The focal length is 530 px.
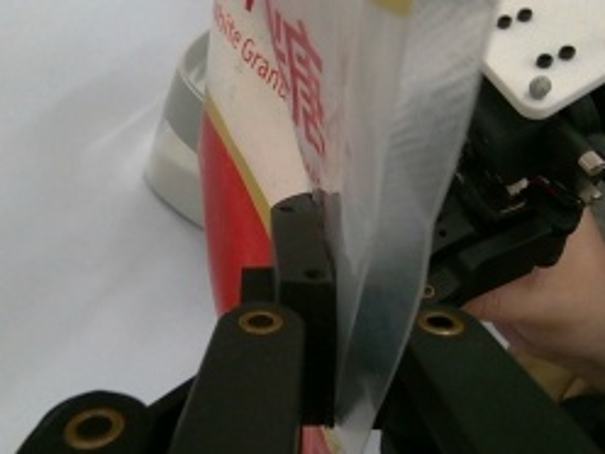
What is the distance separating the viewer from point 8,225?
28.3cm

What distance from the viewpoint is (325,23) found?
88mm

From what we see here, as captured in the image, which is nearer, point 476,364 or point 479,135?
point 476,364

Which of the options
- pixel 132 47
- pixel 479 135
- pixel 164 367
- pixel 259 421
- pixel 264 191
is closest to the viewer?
pixel 259 421

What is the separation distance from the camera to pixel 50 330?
267 mm

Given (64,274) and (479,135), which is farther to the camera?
(64,274)

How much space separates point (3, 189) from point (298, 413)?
291 millimetres

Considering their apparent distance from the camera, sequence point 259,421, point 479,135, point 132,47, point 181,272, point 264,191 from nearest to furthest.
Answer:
point 259,421 < point 264,191 < point 479,135 < point 181,272 < point 132,47

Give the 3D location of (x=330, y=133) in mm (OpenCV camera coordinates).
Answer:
(5, -16, 93)

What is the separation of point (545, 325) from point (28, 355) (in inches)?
9.65

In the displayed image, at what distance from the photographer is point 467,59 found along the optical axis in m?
0.05

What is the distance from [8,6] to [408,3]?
1.267ft

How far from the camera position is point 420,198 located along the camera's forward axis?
62 mm

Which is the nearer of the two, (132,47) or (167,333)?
(167,333)

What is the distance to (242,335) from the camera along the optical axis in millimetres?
72

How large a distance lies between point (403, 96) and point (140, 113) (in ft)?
1.06

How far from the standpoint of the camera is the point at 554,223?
18.3 cm

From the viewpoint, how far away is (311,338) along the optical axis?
8.4 cm

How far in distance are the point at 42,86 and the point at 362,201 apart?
0.33 meters

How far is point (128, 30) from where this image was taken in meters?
0.38

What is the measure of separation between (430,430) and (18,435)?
0.24 metres

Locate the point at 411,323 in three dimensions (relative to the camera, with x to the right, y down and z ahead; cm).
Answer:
(1.4, 1.2, 6.9)

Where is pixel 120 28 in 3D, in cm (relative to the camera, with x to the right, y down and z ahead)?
(-13.4, -14.7, 38.1)
